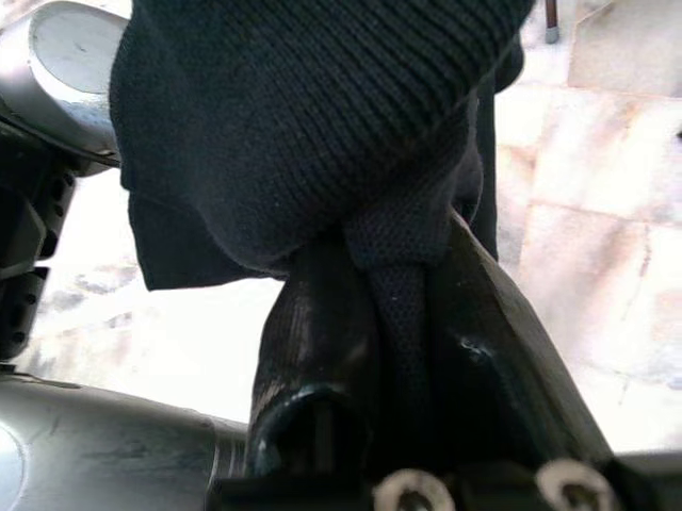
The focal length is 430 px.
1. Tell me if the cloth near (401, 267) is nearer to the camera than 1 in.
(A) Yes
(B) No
(B)
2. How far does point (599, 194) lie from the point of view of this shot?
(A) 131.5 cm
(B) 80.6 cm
(B)
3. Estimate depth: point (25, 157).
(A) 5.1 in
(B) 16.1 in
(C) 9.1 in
(C)
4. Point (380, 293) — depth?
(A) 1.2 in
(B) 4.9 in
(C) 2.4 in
(C)
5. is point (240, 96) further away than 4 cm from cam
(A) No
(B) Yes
(B)
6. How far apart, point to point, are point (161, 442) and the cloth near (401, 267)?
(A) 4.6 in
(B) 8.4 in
(B)
